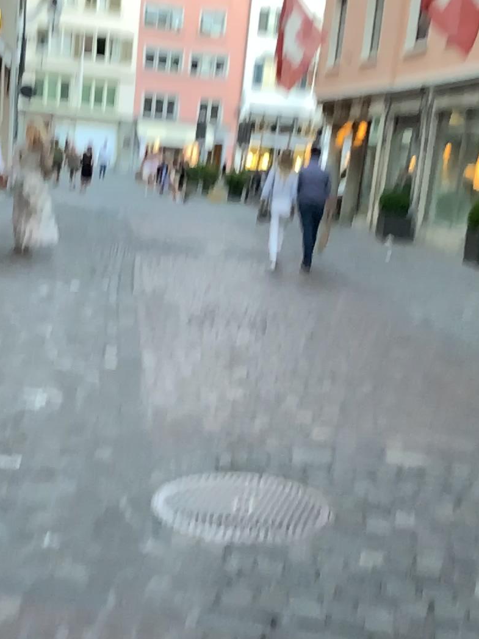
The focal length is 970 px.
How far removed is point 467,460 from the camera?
421cm

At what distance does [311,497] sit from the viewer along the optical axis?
11.8 feet

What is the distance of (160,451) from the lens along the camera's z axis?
13.5 feet

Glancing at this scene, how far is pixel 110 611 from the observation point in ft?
9.16

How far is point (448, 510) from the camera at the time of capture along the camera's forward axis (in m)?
3.59

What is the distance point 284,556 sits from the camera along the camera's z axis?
10.3 ft

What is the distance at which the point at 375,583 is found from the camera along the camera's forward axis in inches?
117
